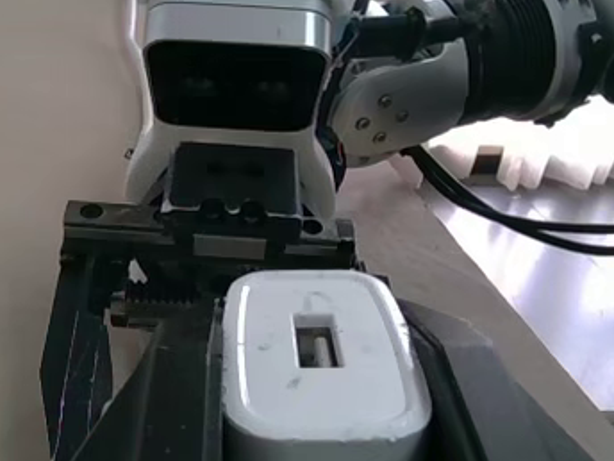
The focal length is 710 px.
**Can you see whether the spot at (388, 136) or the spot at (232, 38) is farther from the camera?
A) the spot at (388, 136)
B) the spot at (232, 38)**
A

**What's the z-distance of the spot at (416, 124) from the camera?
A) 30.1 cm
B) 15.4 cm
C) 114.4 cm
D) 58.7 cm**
A

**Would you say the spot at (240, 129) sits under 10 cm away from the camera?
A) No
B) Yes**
A

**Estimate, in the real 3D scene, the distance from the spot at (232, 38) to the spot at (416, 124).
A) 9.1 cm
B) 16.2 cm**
B

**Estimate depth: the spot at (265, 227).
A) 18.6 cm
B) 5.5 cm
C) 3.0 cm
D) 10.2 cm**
A

